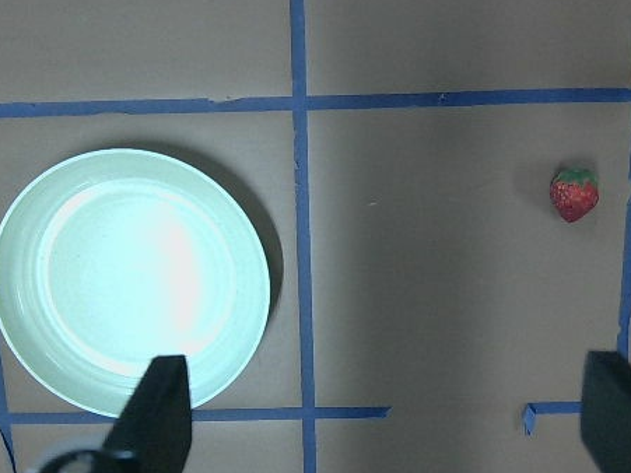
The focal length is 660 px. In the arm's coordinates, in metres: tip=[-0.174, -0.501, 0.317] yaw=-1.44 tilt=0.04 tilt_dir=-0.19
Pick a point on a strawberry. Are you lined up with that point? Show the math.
Strawberry: at (575, 188)
Spot straight below the gripper: (358, 195)
Error right in the picture ≈ 0.146 m
Error up in the picture ≈ 0.006 m
Picture right, in the arm's axes = (cos(yaw), sin(yaw)) = (cos(-1.44), sin(-1.44)) = (0.130, -0.991)
Picture up, in the arm's axes = (-sin(yaw), cos(yaw)) = (0.991, 0.130)
Move = error right * picture right + error up * picture up = 0.146 * (0.130, -0.991) + 0.006 * (0.991, 0.130) = (0.025, -0.144) m
New position = tip + move = (-0.174, -0.501) + (0.025, -0.144) = (-0.149, -0.645) m
Distance to move = sqrt(0.025^2 + (-0.144)^2) = 0.146 m
Lined up (within 0.02 m)? 0.146 >= 0.02, so no
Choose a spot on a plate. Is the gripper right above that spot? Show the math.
Plate: at (128, 259)
Spot straight below the gripper: (358, 195)
Error right in the picture ≈ -0.167 m
Error up in the picture ≈ -0.044 m
Picture right, in the arm's axes = (cos(yaw), sin(yaw)) = (cos(-1.44), sin(-1.44)) = (0.130, -0.991)
Picture up, in the arm's axes = (-sin(yaw), cos(yaw)) = (0.991, 0.130)
Move = error right * picture right + error up * picture up = -0.167 * (0.130, -0.991) + (-0.044) * (0.991, 0.130) = (-0.065, 0.160) m
New position = tip + move = (-0.174, -0.501) + (-0.065, 0.160) = (-0.239, -0.341) m
Distance to move = sqrt((-0.065)^2 + 0.160^2) = 0.173 m
Lined up (within 0.02 m)? 0.173 >= 0.02, so no
